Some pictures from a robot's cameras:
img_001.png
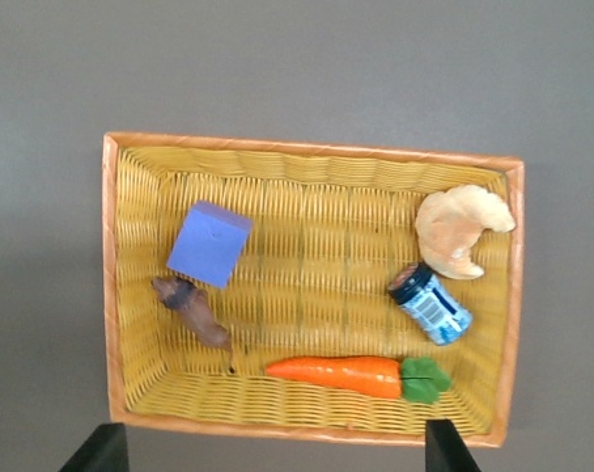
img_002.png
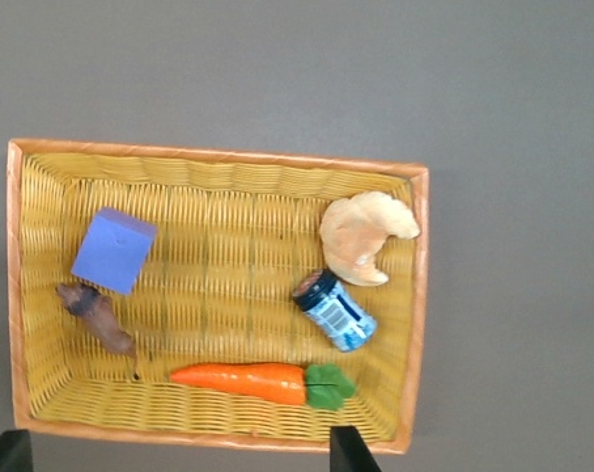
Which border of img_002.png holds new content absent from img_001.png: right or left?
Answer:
right
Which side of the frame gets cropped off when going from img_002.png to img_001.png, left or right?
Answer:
right
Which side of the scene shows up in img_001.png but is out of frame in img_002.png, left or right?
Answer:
left
